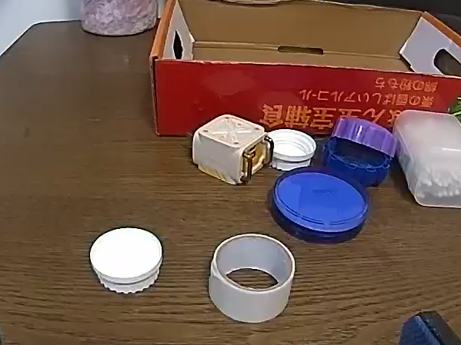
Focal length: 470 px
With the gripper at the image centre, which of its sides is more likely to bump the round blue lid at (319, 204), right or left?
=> right
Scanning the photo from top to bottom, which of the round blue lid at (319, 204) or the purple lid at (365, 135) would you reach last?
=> the round blue lid
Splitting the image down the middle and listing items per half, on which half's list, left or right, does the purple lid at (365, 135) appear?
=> right
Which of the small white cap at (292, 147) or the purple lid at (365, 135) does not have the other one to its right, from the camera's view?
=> the purple lid
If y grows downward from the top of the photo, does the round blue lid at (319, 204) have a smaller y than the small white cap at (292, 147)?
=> no
